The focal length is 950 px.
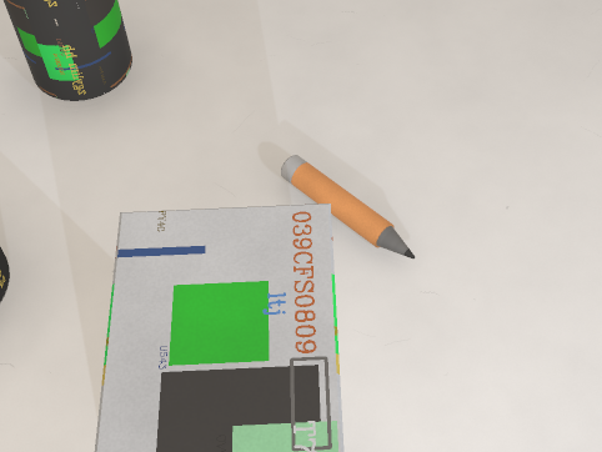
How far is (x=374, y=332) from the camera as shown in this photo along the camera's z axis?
0.476m

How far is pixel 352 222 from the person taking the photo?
502 mm

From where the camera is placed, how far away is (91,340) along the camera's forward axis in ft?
1.577

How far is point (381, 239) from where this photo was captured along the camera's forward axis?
0.495 meters

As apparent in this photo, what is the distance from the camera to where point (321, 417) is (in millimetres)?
227

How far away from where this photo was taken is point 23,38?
53.6cm

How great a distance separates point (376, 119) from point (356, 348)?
152 mm

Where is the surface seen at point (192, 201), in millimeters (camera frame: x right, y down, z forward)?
(-60, -14, 528)

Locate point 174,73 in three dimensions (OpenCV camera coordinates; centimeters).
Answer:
(-7.8, -9.4, 58.6)

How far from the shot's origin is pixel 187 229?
0.854 feet

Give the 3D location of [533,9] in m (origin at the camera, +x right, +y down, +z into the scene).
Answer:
(0.151, -0.140, 0.607)

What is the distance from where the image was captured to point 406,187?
0.528 m

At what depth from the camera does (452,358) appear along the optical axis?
466 millimetres
